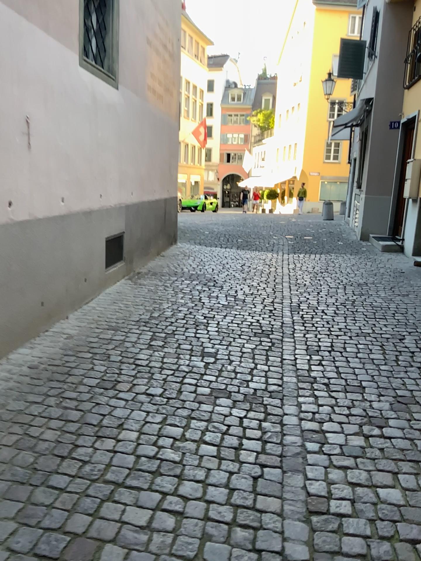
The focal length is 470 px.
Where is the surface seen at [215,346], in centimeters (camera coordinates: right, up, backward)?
(4, -55, -353)

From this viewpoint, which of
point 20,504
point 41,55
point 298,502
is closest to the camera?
point 20,504

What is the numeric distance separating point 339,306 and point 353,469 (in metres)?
2.82

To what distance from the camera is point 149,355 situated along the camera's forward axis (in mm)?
3260

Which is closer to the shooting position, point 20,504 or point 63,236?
point 20,504

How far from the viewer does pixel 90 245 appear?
15.1ft

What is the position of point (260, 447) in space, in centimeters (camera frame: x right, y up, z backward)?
(24, -82, -222)

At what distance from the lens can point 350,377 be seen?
3078mm

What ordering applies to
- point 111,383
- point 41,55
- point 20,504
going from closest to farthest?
point 20,504
point 111,383
point 41,55

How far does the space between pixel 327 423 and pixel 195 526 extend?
104cm

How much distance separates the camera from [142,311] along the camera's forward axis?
4270 mm

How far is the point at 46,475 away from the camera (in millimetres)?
1889

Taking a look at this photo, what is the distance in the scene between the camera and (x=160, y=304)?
4531 mm

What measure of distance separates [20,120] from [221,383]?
2103 millimetres

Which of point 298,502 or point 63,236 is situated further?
point 63,236

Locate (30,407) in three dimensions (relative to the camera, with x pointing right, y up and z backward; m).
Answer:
(-0.92, -0.69, -2.40)

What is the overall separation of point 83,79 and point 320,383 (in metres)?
3.31

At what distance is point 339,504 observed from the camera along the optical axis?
1844 millimetres

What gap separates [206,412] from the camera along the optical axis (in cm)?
252

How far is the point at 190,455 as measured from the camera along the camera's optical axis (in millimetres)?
2105

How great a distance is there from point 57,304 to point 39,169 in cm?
111

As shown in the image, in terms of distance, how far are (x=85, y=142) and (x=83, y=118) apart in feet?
0.68

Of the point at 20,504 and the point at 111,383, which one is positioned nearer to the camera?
the point at 20,504
